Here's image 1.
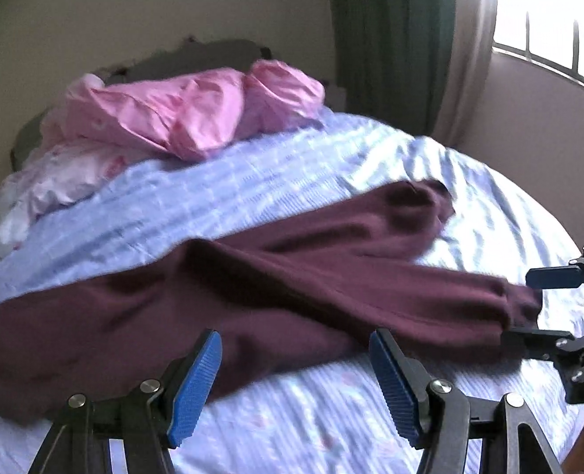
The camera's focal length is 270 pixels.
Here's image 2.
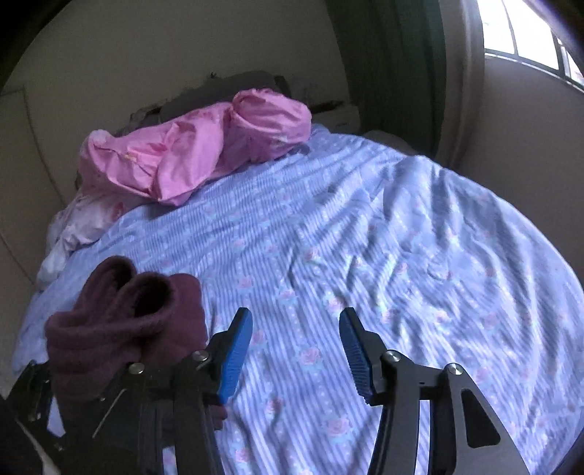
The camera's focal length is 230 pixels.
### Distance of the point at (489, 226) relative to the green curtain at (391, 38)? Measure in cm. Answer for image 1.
about 156.1 centimeters

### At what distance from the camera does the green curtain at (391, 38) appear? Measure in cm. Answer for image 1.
about 130.2 centimeters

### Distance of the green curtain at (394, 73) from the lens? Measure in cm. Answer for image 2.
about 103.0 centimeters

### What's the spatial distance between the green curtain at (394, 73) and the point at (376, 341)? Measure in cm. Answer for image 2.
about 165.4 centimeters

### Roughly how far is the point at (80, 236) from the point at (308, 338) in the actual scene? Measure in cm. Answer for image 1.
about 47.5 centimeters

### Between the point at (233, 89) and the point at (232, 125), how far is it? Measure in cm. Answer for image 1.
about 12.4 centimeters

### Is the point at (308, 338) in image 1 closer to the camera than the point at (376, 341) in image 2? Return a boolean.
false

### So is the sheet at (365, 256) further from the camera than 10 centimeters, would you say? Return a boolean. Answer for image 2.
true

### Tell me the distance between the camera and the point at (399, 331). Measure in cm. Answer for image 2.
about 21.4 centimeters

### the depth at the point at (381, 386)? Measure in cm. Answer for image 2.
about 6.3 centimeters

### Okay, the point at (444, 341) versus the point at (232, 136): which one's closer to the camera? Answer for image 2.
the point at (444, 341)

